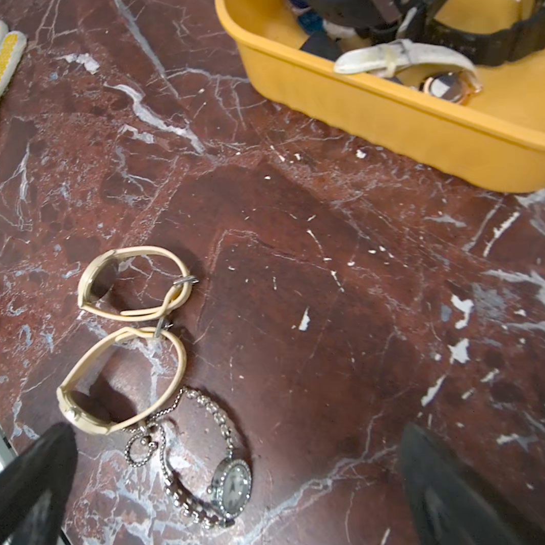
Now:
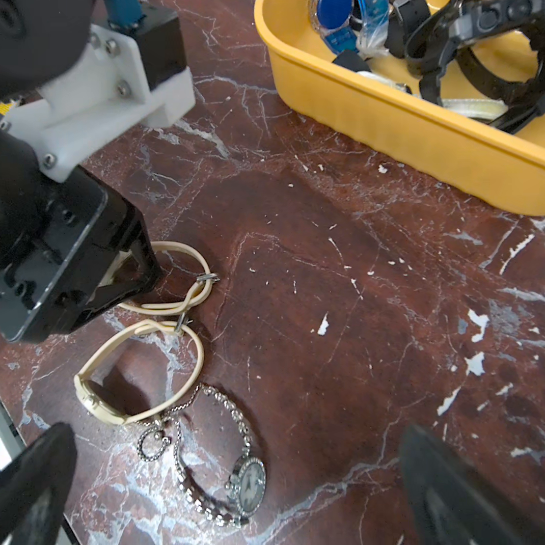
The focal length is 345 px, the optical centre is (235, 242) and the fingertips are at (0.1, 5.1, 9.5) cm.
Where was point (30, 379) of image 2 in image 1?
[19, 391]
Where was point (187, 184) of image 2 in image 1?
[163, 184]
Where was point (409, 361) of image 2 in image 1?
[391, 352]
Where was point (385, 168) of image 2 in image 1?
[364, 153]
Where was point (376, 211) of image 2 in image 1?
[355, 199]
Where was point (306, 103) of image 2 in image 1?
[278, 91]
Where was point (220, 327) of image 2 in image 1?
[201, 328]
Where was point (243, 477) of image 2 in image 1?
[226, 479]
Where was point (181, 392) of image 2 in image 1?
[164, 397]
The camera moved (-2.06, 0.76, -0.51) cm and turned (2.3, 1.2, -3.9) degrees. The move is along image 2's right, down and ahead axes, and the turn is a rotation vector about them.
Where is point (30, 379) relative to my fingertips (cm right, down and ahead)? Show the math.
Same point in image 1: (19, 391)
Lens distortion: small
Corrected for the turn = (19, 391) rotated by (-2.3, -1.2, 3.9) degrees = (-6, 394)
Shift in x = -6 − 30 = -36 px
Pixels from centre = -6 − 235 = -241 px
Depth = (focal length × move right − pixels from centre × move ahead) / shift = (345 × (-2.06) − (-241) × (-0.51)) / (-36) = (-710.7 − 122.91) / (-36) = -833.61 / (-36) = 23.2 cm
Right of the camera ≈ -13.7 cm
Down from the camera ≈ 8.6 cm
Offset = (right, down, depth) − fingertips = (-13.7, 8.6, 23.2) − (0.1, 5.1, 9.5) = (-13.8, 3.5, 13.7) cm
Would closing now pinch that exact spot? no
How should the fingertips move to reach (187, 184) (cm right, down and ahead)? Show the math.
Same point in image 1: (163, 184)
Lens distortion: small
Corrected for the turn = (163, 184) rotated by (-2.3, -1.2, 3.9) degrees = (160, 193)
Shift in x = 160 − 187 = -27 px
Pixels from centre = 160 − 235 = -75 px
Depth = (focal length × move right − pixels from centre × move ahead) / shift = (345 × (-2.06) − (-75) × (-0.51)) / (-27) = (-710.7 − 38.25) / (-27) = -748.95 / (-27) = 27.7 cm
Right of the camera ≈ -3.8 cm
Down from the camera ≈ -4.4 cm
Offset = (right, down, depth) − fingertips = (-3.8, -4.4, 27.7) − (0.1, 5.1, 9.5) = (-3.9, -9.5, 18.2) cm
Would closing now pinch that exact spot? no
